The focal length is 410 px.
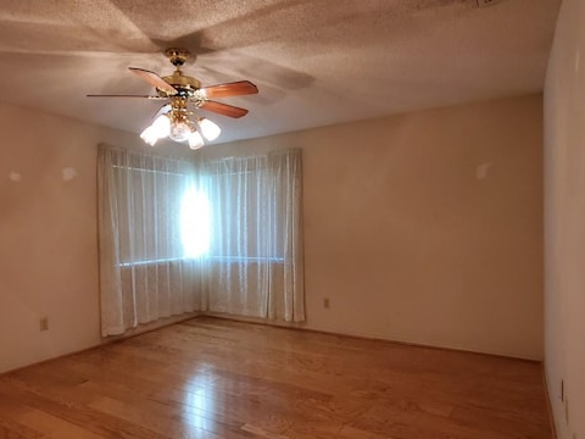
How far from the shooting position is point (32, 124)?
11.4 ft

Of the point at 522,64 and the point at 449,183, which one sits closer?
the point at 522,64

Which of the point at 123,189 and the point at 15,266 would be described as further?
the point at 123,189

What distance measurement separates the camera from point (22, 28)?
6.75 feet

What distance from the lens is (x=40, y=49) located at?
231 cm

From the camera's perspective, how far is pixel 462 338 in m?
3.96

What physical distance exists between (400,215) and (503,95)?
136cm

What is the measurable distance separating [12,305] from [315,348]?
2766mm

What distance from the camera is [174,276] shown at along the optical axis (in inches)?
193

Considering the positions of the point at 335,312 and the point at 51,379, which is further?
the point at 335,312

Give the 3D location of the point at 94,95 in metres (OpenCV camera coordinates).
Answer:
(-1.43, -0.89, 2.83)

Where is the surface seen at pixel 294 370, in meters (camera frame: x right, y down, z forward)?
(0.01, 1.26, 3.43)

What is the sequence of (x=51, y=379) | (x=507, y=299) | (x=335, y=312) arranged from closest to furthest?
1. (x=51, y=379)
2. (x=507, y=299)
3. (x=335, y=312)

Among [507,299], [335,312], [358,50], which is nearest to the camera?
[358,50]

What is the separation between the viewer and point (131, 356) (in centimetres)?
373

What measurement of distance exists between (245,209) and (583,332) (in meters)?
3.79

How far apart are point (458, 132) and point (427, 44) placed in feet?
5.26

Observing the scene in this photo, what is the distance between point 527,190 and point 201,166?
11.8 feet

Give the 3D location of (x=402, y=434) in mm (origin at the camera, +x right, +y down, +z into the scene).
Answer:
(631, 1244, 2424)

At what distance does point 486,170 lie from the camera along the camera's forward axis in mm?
3836

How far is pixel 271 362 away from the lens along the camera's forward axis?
361 cm

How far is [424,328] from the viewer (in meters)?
4.12

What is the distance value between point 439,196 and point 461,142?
1.76 feet
